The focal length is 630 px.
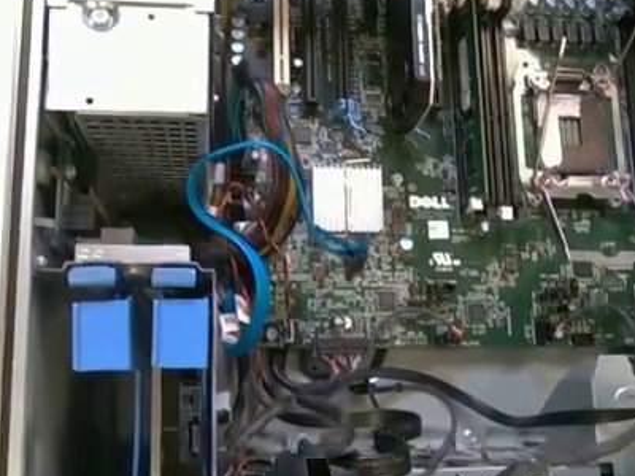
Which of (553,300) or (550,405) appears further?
(553,300)

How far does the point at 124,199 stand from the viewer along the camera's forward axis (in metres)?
0.345

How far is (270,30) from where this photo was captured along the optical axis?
16.21 inches

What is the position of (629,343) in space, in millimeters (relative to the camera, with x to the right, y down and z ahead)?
(200, 68, 415)

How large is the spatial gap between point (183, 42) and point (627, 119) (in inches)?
13.04

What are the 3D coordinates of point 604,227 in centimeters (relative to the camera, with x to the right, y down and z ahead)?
(18.8, -0.6, 43.1)

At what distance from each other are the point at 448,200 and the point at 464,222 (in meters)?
0.017

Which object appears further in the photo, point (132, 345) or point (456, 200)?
point (456, 200)

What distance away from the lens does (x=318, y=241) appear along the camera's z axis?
0.390 metres

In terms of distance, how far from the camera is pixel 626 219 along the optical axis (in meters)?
0.435

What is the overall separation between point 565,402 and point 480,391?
7.2 centimetres

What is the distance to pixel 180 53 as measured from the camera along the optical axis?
0.814ft

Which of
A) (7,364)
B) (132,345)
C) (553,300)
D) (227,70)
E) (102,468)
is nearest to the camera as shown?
(7,364)

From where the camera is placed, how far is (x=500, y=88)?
1.411ft

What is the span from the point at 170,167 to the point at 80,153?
45mm

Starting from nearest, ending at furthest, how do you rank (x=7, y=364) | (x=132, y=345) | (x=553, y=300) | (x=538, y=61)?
(x=7, y=364) → (x=132, y=345) → (x=553, y=300) → (x=538, y=61)

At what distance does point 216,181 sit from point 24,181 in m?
0.134

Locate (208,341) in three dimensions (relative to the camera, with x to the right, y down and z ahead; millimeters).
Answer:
(-42, 40, 237)

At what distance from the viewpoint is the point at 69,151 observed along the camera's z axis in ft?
0.857

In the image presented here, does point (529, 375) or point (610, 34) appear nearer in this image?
point (529, 375)

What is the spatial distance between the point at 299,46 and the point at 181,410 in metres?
0.266

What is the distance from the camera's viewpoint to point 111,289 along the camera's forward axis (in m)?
0.235

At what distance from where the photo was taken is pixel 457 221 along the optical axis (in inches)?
16.20
